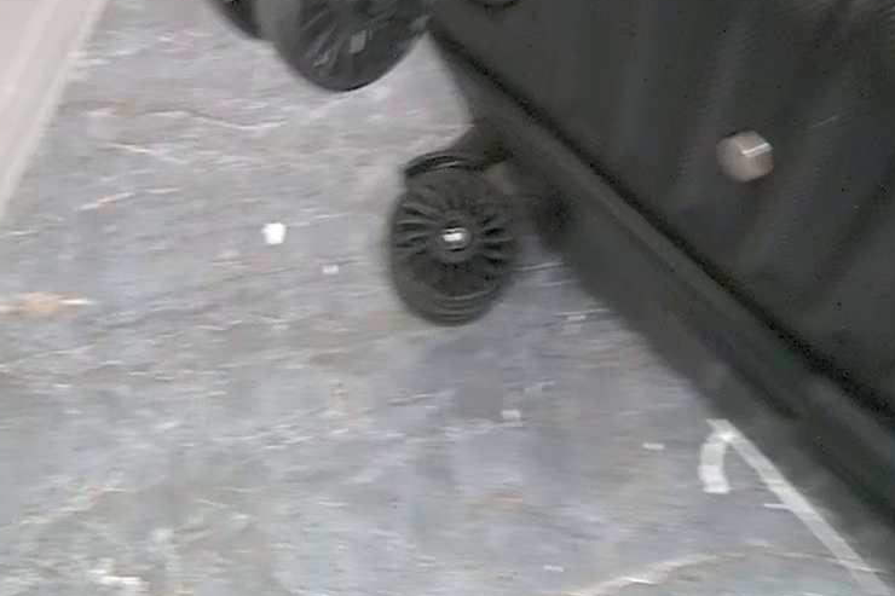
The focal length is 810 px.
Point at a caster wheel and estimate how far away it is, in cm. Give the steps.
Location: (455, 218)
Opposite edges: (388, 246), (515, 246)
Size in the image = 515 - 388 = 127 px
True size: about 4.8 cm
Distance = focal length * true size / size in the image = 810 * 4.8 / 127 = 30.6 cm
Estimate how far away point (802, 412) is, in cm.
19.7
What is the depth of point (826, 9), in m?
0.14
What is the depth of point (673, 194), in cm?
19.7
